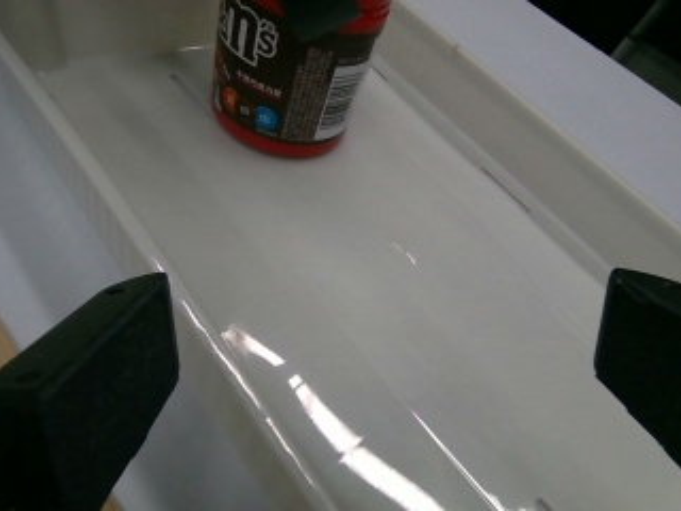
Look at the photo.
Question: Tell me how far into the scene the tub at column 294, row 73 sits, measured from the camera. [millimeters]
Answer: Approximately 179 millimeters.

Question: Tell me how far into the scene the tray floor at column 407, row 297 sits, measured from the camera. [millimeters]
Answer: Approximately 184 millimeters.

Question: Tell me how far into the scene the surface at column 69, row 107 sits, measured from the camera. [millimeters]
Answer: Approximately 191 millimeters.

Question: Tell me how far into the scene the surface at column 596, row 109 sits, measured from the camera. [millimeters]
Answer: Approximately 352 millimeters.

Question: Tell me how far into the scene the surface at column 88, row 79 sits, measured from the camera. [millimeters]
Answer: Approximately 204 millimeters.

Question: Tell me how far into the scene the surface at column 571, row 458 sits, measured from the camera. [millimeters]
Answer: Approximately 162 millimeters.

